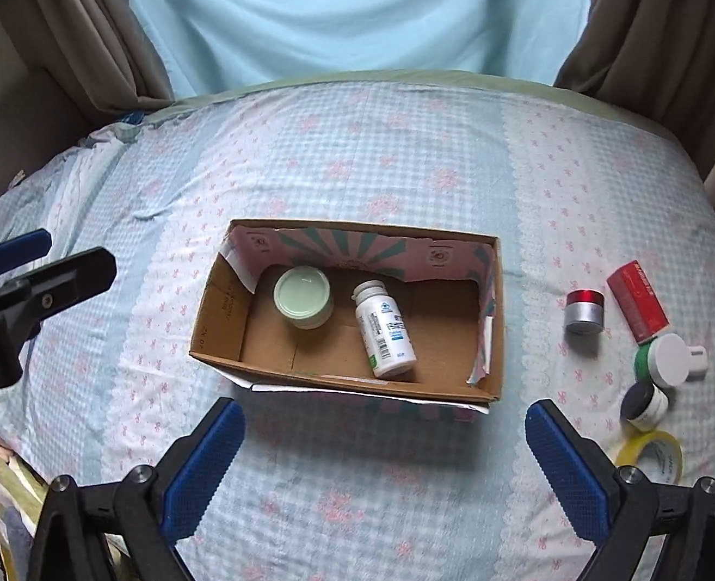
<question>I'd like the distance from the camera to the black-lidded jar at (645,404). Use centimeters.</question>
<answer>Close to 26.3 centimeters.</answer>
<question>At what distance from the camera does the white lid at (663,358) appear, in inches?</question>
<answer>It's 10.6 inches away.</answer>
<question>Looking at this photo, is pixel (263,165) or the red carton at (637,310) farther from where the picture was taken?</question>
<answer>Looks like pixel (263,165).</answer>
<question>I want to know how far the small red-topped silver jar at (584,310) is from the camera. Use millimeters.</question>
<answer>Maybe 323 millimeters.</answer>
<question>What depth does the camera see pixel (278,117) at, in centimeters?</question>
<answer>Somewhere near 62.5 centimeters.</answer>
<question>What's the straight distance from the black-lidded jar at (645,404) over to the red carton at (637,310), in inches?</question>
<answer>Estimated: 4.9 inches.</answer>
